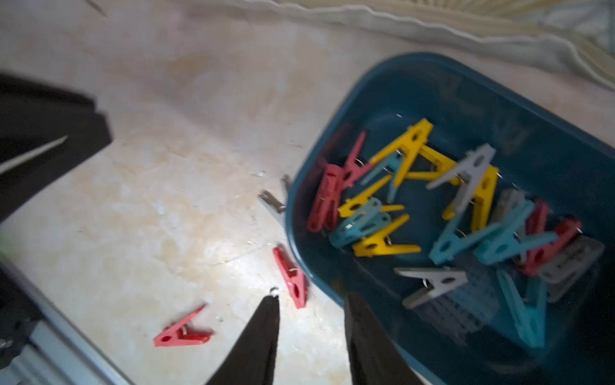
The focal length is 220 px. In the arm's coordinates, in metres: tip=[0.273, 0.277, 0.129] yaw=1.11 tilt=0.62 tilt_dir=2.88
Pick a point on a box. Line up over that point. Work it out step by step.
Box: pixel (415, 77)
Going straight down, the gripper lands at: (320, 284)
Gap right in the image ≈ 0.070 m
Gap up in the image ≈ 0.138 m
Image right, in the arm's axes = (cos(yaw), sin(yaw)) = (cos(1.11), sin(1.11)) = (0.445, 0.896)
Image up, in the arm's axes = (-sin(yaw), cos(yaw)) = (-0.896, 0.445)
Move = gap right · image right + gap up · image up = 0.070 · (0.445, 0.896) + 0.138 · (-0.896, 0.445) = (-0.092, 0.124) m
New position = tip + move = (0.273, 0.277) + (-0.092, 0.124) = (0.181, 0.401) m
Distance to move = √((-0.092)² + 0.124²) = 0.154 m
Lined up before moving (within 0.02 m)? 0.154 ≥ 0.02, so no
